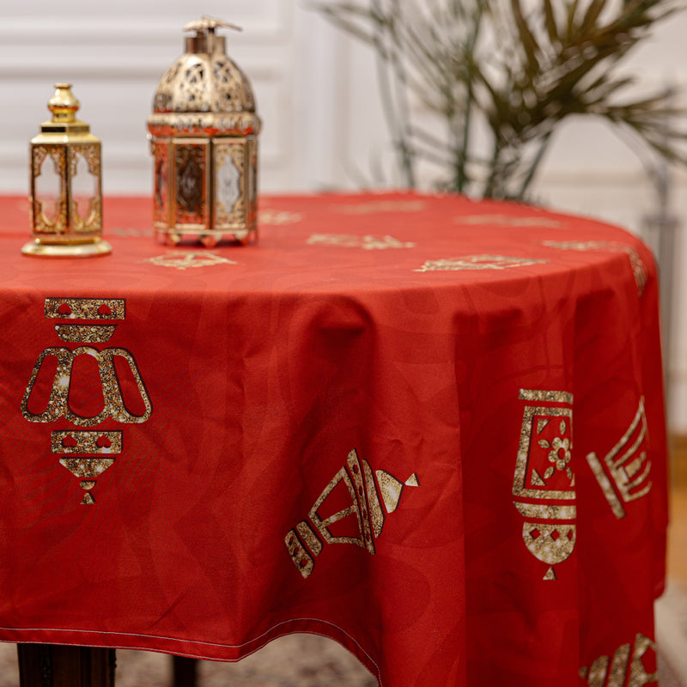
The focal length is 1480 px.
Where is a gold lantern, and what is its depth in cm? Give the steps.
Position in the image: (204, 145)
Endpoints: (204, 16), (204, 245)
Size in the image = 245 − 16 = 229 px
Physical size ≈ 21.7 cm
Depth = focal length × physical size ÷ size in the image = 1480 × 21.7 ÷ 229 = 140.2 cm
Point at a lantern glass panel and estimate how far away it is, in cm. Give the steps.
Position in the image: (49, 189)
Endpoints: (48, 155), (50, 223)
Size in the image = √((50 − 48)² + (223 − 155)²) = 68 px
Physical size ≈ 6.3 cm
Depth = focal length × physical size ÷ size in the image = 1480 × 6.3 ÷ 68 = 137.1 cm
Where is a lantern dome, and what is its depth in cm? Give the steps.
Position in the image: (204, 89)
Endpoints: (201, 135), (209, 17)
Size in the image = √((209 − 201)² + (135 − 17)²) = 118 px
Physical size ≈ 11.2 cm
Depth = focal length × physical size ÷ size in the image = 1480 × 11.2 ÷ 118 = 140.5 cm
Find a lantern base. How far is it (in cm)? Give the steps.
Position in the image: (206, 236)
Endpoints: (155, 236), (257, 237)
Size in the image = √((257 − 155)² + (237 − 236)²) = 102 px
Physical size ≈ 9.7 cm
Depth = focal length × physical size ÷ size in the image = 1480 × 9.7 ÷ 102 = 140.7 cm
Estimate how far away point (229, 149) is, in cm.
140.8
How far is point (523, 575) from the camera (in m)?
1.24
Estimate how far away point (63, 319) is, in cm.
116.9
